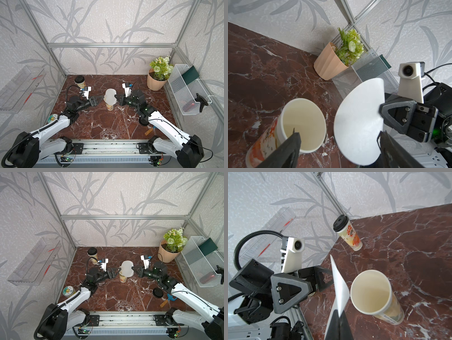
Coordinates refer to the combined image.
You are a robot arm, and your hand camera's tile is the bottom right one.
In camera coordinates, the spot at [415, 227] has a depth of 0.42 m.
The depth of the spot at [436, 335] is 0.23 m.
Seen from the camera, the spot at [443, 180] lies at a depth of 0.37 m.
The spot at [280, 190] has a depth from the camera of 0.59 m.
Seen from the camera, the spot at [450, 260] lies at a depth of 0.29 m.
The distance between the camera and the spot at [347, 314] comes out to 0.39 m.
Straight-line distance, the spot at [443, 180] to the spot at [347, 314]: 0.59 m.
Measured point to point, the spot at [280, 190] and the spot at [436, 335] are 0.87 m apart.
